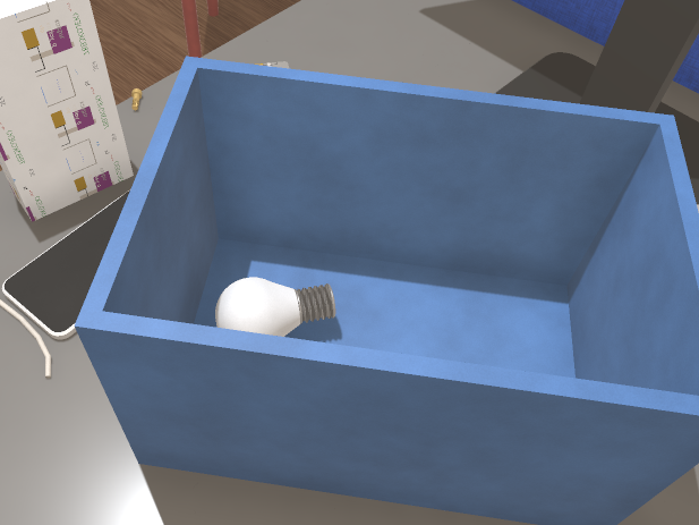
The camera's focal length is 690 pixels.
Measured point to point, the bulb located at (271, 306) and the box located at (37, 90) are 8.9 inches apart.
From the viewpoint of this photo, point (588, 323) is 19.3 inches away.
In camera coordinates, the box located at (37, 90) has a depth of 18.7 inches.
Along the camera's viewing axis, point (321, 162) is 18.6 inches out.
